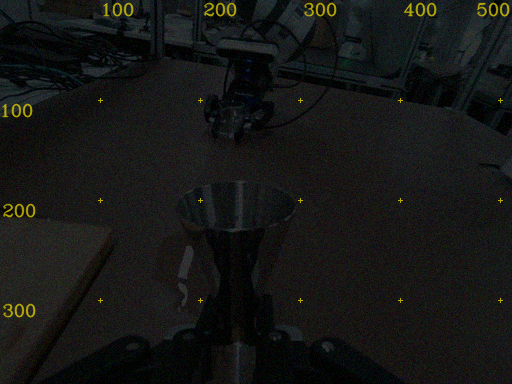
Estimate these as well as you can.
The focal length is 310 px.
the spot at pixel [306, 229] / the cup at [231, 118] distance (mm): 274
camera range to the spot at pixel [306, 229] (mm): 383
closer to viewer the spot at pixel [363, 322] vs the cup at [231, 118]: spot at pixel [363, 322]
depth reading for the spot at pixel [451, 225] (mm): 445
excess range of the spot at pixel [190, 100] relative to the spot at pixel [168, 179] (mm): 335
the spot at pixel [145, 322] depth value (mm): 241
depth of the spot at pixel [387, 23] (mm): 2185
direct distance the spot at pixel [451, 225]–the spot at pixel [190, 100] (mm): 617
